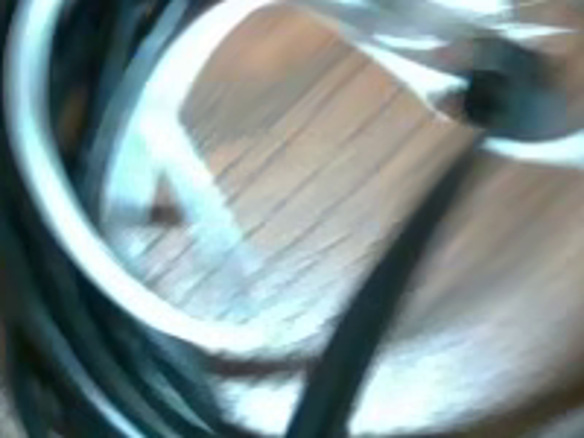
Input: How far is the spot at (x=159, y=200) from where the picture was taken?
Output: about 0.146 metres
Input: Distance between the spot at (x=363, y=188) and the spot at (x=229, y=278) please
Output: about 0.027 metres
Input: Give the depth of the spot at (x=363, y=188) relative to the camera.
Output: about 0.159 metres
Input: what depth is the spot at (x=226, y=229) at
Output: about 0.151 metres
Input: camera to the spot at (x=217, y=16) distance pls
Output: about 0.144 metres
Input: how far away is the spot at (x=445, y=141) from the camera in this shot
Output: about 0.163 metres
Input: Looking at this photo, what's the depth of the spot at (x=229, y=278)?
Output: about 0.152 metres
